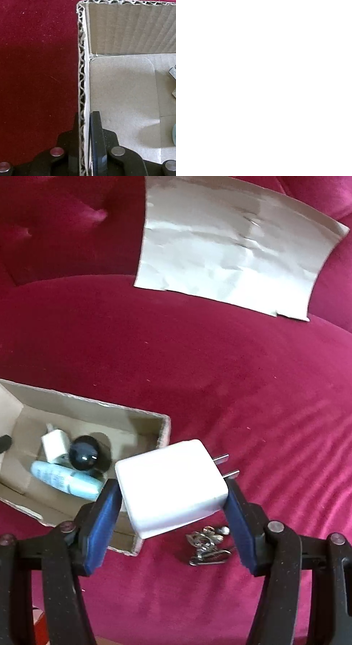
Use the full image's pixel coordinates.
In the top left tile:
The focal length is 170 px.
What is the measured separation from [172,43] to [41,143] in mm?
128

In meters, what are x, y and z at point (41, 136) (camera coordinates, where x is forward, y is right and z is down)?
(0.128, -0.036, 0.038)

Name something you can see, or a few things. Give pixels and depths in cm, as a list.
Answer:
- cardboard box (173, 24): 9.6 cm

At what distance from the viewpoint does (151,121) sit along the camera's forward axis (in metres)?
0.127

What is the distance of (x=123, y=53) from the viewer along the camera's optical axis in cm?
13.6

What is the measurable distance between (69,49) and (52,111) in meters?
0.053

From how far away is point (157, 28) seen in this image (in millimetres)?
101

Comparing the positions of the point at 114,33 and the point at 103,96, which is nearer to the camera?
the point at 114,33

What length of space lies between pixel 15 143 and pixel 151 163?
104 mm

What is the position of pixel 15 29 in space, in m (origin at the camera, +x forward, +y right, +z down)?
(0.150, -0.070, -0.055)

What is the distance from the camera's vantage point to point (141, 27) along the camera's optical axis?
10.1 cm

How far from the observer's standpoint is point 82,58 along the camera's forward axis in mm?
75

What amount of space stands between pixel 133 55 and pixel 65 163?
0.331 feet

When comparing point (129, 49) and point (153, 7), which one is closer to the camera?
point (153, 7)

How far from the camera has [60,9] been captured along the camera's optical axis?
0.153 meters

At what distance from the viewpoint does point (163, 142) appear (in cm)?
12.3

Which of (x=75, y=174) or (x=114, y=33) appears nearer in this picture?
(x=75, y=174)

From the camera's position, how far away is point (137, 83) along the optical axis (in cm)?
13.4
